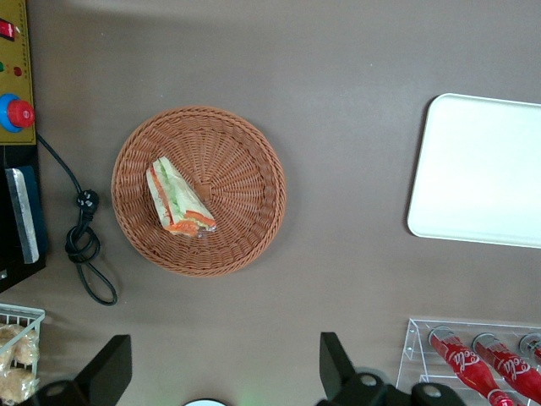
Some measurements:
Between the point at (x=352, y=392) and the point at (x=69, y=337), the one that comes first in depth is the point at (x=352, y=392).
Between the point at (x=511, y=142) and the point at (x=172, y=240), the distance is 65.1 centimeters.
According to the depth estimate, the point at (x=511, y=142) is 60.3 centimeters from the camera.
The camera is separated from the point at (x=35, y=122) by 58.1 centimeters.
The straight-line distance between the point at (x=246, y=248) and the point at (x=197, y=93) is 28.8 centimeters.
